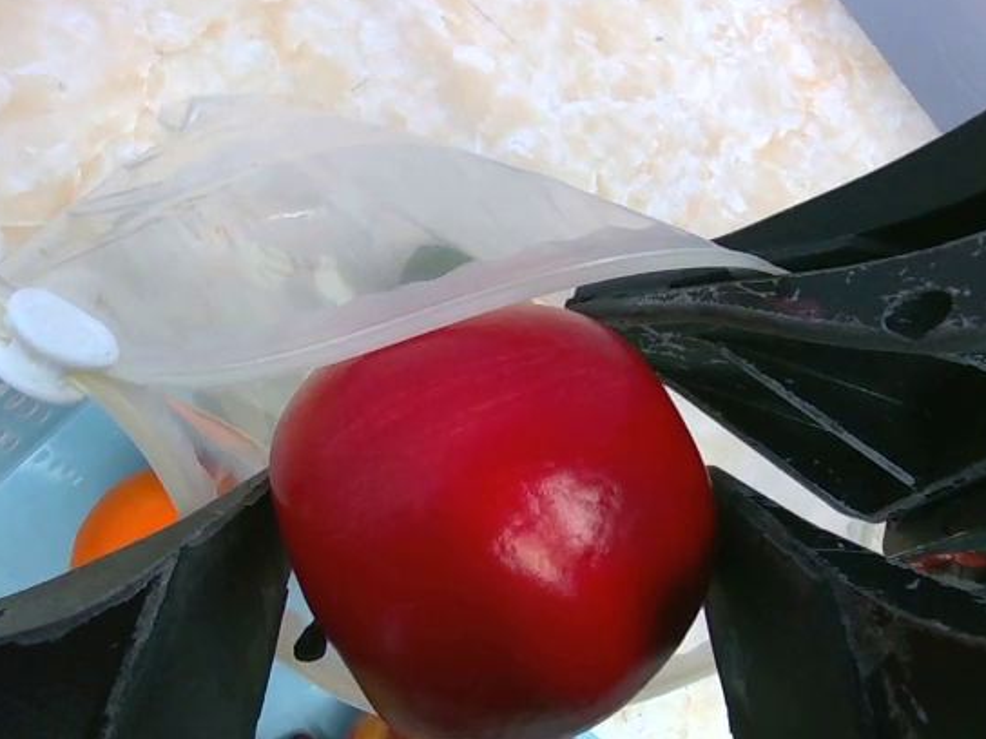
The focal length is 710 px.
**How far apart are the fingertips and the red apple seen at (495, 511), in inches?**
I estimate 1.9 inches.

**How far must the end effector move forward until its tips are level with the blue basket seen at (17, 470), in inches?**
Estimated 3.2 inches.

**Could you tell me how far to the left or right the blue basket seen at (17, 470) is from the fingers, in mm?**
201 millimetres to the left, approximately.

